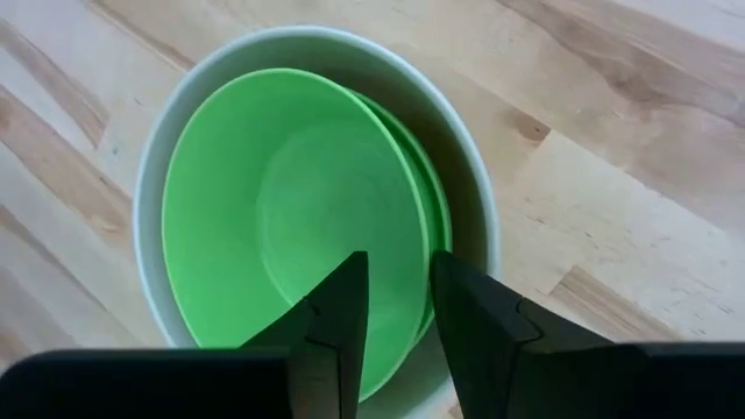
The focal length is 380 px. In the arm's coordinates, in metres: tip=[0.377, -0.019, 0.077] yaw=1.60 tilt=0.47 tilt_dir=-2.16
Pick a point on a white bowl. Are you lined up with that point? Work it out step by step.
White bowl: at (327, 51)
Spot straight below the gripper: (458, 230)
Offset right in the picture ≈ -0.035 m
Offset up in the picture ≈ 0.070 m
Picture right, in the arm's axes = (cos(yaw), sin(yaw)) = (cos(1.60), sin(1.60)) = (-0.029, 1.000)
Picture up, in the arm's axes = (-sin(yaw), cos(yaw)) = (-1.000, -0.029)
Move = offset right × picture right + offset up × picture up = -0.035 × (-0.029, 1.000) + 0.070 × (-1.000, -0.029) = (-0.069, -0.037) m
Target = tip + move = (0.377, -0.019) + (-0.069, -0.037) = (0.308, -0.056) m
Length of the move = √((-0.069)² + (-0.037)²) = 0.078 m
Lined up (within 0.02 m)? 0.078 ≥ 0.02, so no
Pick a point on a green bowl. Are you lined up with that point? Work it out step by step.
Green bowl: at (291, 193)
Spot straight below the gripper: (458, 230)
Offset right in the picture ≈ -0.067 m
Offset up in the picture ≈ 0.019 m
Picture right, in the arm's axes = (cos(yaw), sin(yaw)) = (cos(1.60), sin(1.60)) = (-0.029, 1.000)
Picture up, in the arm's axes = (-sin(yaw), cos(yaw)) = (-1.000, -0.029)
Move = offset right × picture right + offset up × picture up = -0.067 × (-0.029, 1.000) + 0.019 × (-1.000, -0.029) = (-0.017, -0.068) m
Target = tip + move = (0.377, -0.019) + (-0.017, -0.068) = (0.360, -0.087) m
Length of the move = √((-0.017)² + (-0.068)²) = 0.070 m
Lined up (within 0.02 m)? 0.070 ≥ 0.02, so no
